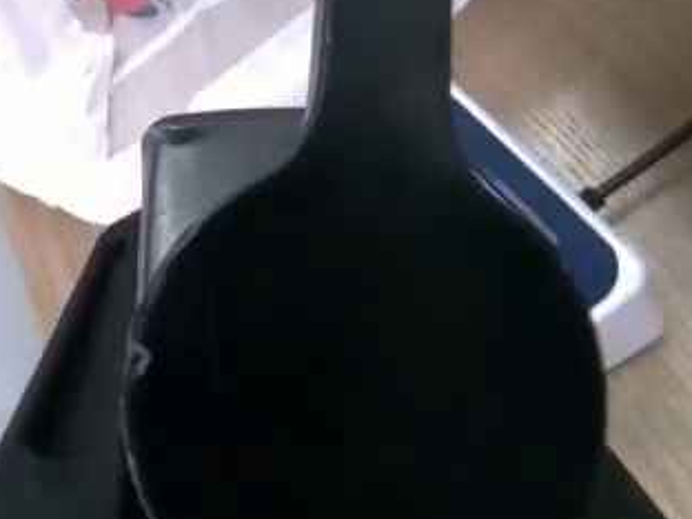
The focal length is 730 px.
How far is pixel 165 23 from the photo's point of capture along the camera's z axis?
0.39 metres

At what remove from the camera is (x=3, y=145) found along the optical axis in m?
0.33

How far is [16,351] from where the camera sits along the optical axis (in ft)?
4.12

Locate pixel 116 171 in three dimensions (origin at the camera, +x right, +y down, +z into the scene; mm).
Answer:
(-99, -38, 306)

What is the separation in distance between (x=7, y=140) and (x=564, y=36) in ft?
0.81

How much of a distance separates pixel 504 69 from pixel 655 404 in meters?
0.14

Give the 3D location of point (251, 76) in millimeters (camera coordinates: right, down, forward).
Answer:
(-45, -88, 350)

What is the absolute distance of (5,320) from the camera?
128.9cm

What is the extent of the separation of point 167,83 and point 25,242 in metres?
0.12

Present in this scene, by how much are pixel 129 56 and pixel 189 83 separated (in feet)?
0.17

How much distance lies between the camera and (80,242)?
36.7 centimetres

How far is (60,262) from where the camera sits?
0.37 metres

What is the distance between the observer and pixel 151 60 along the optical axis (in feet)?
1.27

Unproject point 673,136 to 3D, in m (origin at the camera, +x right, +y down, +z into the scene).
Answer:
(0.109, -0.042, 0.275)

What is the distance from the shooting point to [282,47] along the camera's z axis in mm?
348

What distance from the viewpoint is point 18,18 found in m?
0.37

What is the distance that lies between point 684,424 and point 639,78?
0.12 m

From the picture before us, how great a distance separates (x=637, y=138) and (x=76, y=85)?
0.27 m
